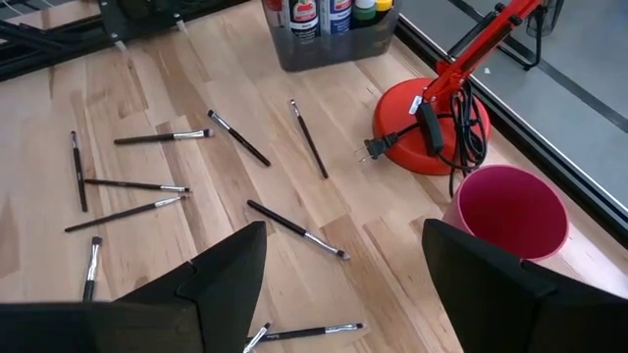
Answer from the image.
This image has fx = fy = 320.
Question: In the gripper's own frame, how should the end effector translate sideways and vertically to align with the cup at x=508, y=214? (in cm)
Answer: right 15.0 centimetres, down 7.0 centimetres

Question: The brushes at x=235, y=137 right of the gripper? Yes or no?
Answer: no

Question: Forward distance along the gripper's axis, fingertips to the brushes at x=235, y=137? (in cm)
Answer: ~32.4 centimetres

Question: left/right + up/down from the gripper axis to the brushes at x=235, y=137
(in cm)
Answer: left 12.5 centimetres, down 4.6 centimetres

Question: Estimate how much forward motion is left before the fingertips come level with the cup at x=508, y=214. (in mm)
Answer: ~147 millimetres

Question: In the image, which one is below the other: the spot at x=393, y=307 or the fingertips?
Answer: the spot at x=393, y=307

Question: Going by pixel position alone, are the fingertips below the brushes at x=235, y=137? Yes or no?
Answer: yes

